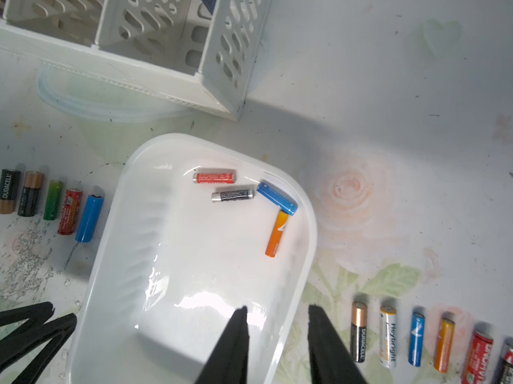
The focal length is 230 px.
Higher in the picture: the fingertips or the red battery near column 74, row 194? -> In the picture, the red battery near column 74, row 194 appears higher than the fingertips.
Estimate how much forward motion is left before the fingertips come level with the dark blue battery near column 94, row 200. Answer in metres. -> That'd be 0.16 m.
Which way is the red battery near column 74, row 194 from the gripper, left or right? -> Left!
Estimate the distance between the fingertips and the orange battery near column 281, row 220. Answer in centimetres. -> About 13 cm.
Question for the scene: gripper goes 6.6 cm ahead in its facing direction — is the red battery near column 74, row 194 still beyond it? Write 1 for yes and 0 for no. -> 1
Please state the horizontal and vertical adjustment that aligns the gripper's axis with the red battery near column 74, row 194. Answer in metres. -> It's 0.22 m left and 0.04 m down.
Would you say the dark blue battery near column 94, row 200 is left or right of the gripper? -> Going by the photo, left.
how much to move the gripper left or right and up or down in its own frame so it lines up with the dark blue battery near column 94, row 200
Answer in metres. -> Shift 0.20 m left and 0.04 m down.
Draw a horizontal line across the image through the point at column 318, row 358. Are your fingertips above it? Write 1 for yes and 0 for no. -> 1.
